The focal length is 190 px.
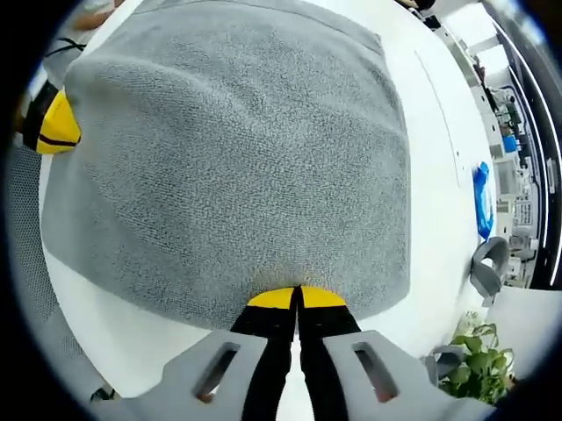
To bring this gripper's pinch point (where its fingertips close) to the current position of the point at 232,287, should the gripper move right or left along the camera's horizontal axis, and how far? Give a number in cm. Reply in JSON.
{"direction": "left", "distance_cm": 4.8}

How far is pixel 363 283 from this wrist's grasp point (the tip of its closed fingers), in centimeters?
4.6

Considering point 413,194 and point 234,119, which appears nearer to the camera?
point 234,119

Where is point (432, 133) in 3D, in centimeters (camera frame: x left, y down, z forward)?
(-19.7, -9.8, 19.1)

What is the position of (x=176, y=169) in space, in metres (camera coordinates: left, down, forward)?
(0.071, -0.021, 0.097)

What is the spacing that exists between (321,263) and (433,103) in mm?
312

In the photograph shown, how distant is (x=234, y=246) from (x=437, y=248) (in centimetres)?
24.4

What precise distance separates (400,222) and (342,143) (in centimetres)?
8.7

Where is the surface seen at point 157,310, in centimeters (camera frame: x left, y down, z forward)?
(9.3, 7.4, 8.7)

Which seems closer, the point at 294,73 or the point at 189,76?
the point at 189,76

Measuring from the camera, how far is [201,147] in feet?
0.334

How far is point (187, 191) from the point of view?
0.099 m

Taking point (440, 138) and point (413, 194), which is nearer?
point (413, 194)

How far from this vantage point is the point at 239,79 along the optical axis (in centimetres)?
11.0

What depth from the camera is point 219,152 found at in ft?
0.344

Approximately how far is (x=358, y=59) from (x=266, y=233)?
7.82 inches

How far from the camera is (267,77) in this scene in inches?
4.61

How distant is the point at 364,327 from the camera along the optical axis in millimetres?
139

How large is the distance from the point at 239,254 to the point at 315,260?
50 mm

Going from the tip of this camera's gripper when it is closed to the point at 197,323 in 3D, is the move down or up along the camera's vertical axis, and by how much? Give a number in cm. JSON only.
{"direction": "down", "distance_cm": 2.6}

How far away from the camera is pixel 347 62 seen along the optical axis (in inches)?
5.63

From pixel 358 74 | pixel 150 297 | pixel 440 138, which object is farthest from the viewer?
pixel 440 138

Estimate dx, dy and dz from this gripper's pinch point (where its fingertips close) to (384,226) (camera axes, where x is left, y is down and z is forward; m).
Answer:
(-0.065, -0.037, 0.011)

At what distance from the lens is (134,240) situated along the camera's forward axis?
8.5 centimetres

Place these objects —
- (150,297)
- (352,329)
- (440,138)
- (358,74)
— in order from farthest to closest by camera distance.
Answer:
(440,138)
(358,74)
(150,297)
(352,329)

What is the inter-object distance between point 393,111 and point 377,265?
0.157 m

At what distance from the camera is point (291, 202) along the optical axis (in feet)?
0.380
